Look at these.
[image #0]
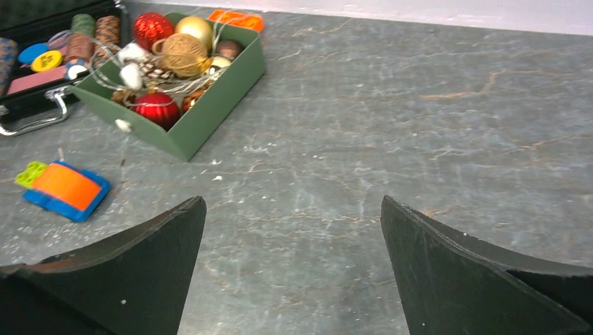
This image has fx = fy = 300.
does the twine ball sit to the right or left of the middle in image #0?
left
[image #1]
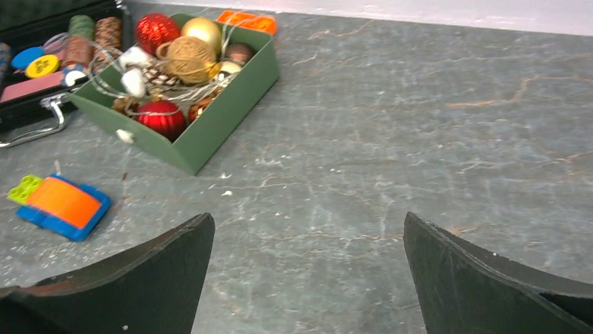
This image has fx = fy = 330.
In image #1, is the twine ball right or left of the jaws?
left
